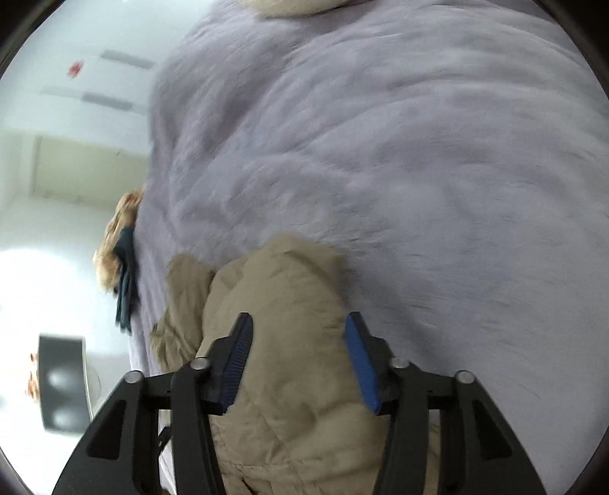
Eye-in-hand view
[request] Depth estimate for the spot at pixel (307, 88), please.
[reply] The estimated depth of the spot at pixel (307, 88) from the camera is 0.261 m.
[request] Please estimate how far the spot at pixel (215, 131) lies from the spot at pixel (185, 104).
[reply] The distance separating the spot at pixel (215, 131) and the spot at pixel (185, 104) is roughly 0.158 m.
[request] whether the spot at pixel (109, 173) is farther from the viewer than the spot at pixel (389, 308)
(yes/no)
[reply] Yes.
